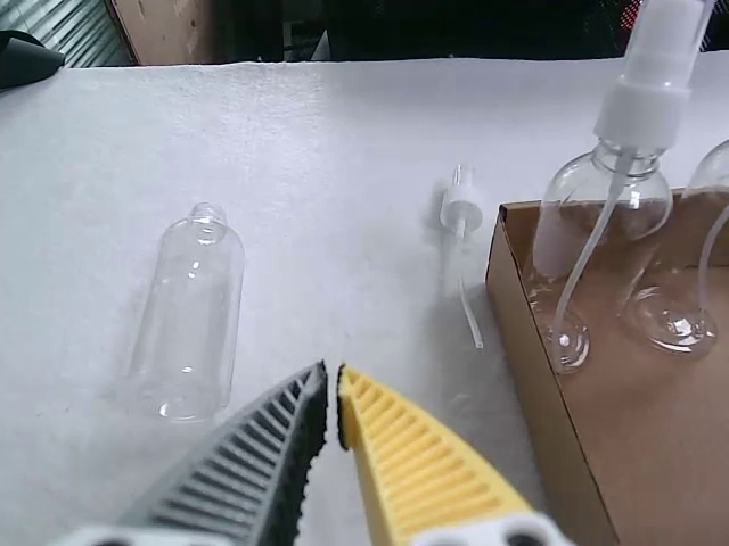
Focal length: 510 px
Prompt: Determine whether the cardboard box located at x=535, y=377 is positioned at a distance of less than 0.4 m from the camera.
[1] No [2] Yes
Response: 2

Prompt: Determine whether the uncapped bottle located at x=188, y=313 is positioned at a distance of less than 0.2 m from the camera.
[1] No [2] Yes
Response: 1

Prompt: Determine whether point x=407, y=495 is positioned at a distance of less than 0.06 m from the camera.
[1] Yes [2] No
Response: 2

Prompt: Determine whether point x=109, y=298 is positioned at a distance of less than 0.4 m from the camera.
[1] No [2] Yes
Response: 2

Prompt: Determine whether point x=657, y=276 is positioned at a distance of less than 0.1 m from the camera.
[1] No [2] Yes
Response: 1

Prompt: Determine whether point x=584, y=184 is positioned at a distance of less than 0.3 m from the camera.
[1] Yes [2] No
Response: 1

